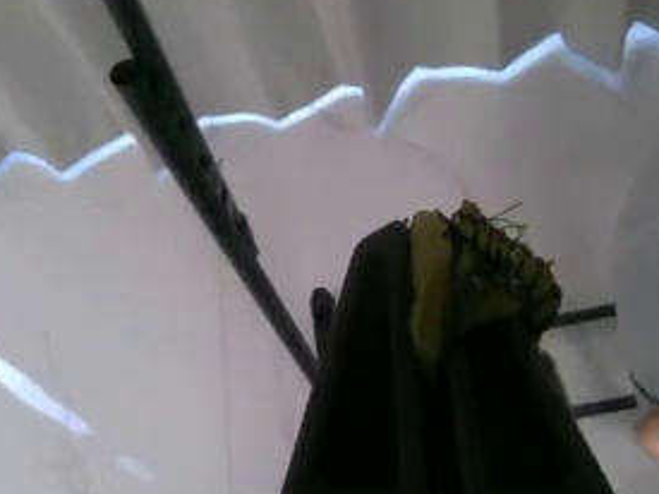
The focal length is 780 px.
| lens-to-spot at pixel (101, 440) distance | 1.23 m. |
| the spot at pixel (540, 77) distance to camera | 1.41 m. |
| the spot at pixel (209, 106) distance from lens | 1.47 m. |
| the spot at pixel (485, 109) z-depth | 1.41 m. |
